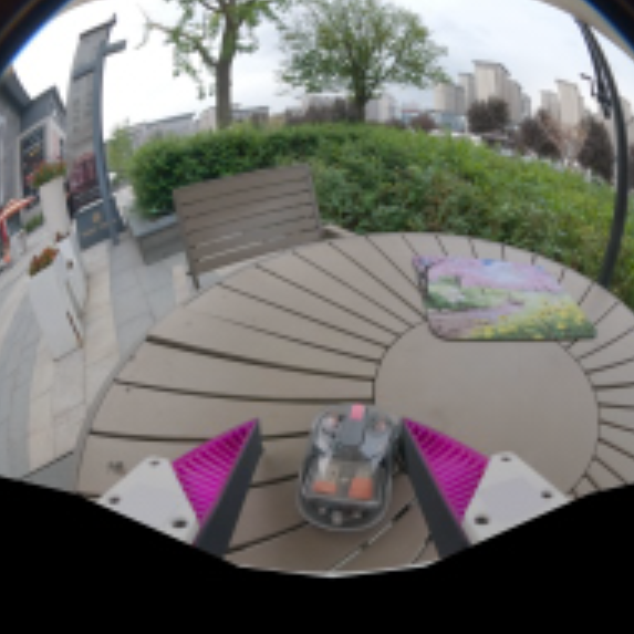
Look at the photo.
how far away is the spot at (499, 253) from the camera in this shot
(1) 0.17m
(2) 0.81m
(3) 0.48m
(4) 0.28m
3
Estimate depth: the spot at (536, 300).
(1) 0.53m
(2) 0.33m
2
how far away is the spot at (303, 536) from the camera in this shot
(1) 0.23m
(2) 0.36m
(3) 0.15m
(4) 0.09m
3
